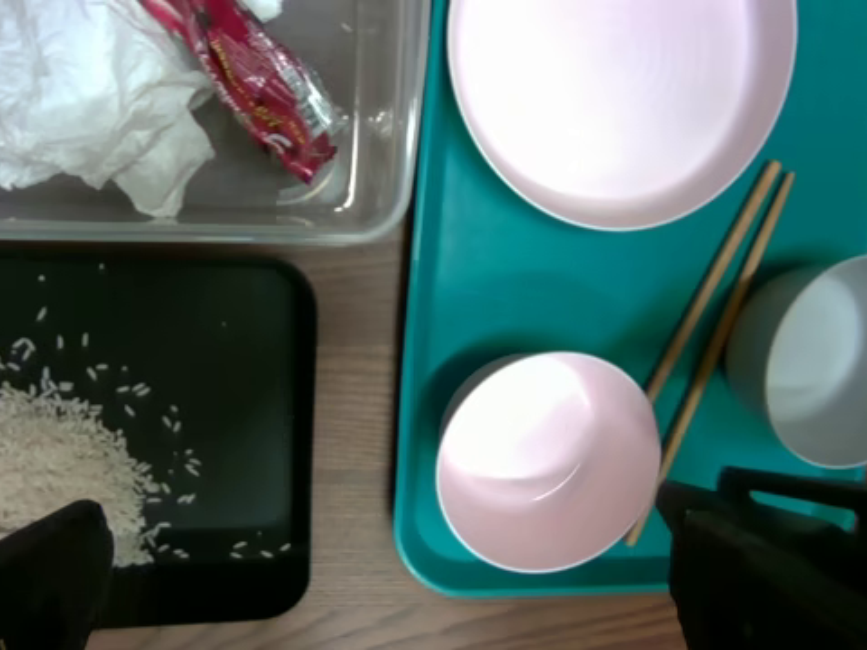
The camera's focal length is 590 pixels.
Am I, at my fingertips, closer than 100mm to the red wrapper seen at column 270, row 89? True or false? false
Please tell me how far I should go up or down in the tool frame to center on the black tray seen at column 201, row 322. down: 60mm
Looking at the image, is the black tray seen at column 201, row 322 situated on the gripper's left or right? left
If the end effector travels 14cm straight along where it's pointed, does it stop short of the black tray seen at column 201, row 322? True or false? true
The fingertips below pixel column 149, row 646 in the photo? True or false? false
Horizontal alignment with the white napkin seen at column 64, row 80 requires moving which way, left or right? left
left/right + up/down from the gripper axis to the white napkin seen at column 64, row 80 left: 130mm, up: 59mm
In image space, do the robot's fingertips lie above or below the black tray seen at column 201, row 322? below
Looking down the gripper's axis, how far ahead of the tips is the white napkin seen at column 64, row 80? 178mm
